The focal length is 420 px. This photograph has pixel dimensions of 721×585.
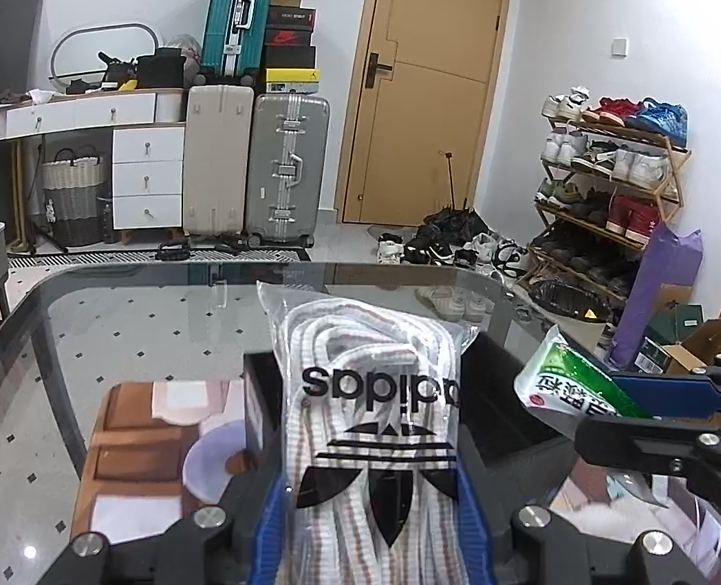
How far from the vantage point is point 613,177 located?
137.8cm

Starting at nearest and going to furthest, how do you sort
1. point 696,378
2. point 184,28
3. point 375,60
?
point 696,378, point 184,28, point 375,60

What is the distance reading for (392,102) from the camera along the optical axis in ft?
7.678

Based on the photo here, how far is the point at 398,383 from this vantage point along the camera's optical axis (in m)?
0.109

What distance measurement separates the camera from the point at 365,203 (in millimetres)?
2579

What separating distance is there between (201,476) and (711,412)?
27.5 cm

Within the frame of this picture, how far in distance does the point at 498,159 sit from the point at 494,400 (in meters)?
2.608

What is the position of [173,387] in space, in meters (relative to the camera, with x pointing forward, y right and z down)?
(0.304, -0.148, 0.072)

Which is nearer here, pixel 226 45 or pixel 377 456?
pixel 377 456

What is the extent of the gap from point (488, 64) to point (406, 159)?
87.4 centimetres

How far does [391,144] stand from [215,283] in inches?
83.73

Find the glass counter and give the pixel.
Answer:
(31, 351)

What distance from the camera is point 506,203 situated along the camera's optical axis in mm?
2482

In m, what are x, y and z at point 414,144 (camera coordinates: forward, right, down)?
(2.497, 0.327, -0.920)

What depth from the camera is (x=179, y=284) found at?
54.8 cm

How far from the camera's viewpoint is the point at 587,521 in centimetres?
18.3

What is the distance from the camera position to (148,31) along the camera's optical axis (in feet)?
5.549

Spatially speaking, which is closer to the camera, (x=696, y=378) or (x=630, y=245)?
(x=696, y=378)
